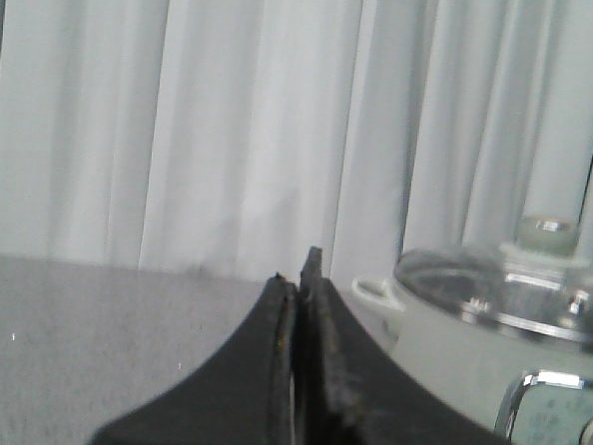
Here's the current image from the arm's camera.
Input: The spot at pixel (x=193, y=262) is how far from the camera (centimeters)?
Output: About 82 centimetres from the camera.
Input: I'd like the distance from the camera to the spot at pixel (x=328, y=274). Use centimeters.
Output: Roughly 82 centimetres.
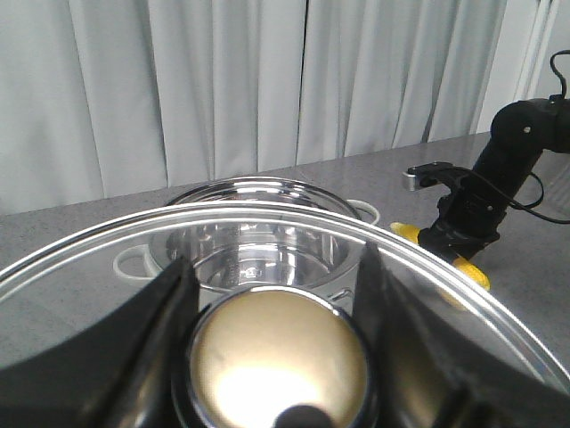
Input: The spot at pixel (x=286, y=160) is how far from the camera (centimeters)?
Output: About 95 centimetres from the camera.
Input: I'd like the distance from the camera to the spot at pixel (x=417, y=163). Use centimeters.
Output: Roughly 99 centimetres.
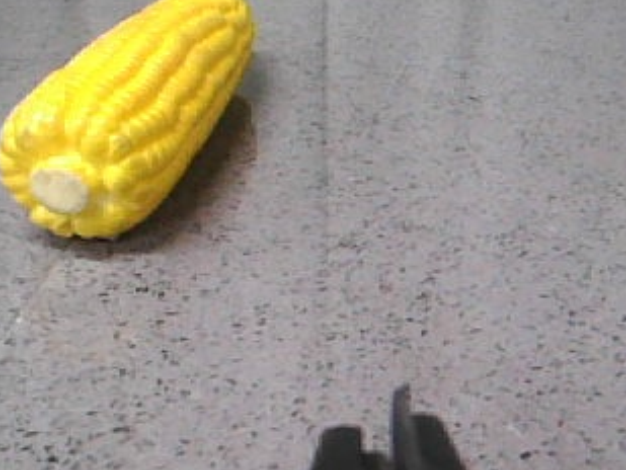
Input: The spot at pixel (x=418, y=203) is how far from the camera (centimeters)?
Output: About 33 centimetres from the camera.
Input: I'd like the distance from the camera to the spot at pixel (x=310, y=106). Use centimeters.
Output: Roughly 41 centimetres.
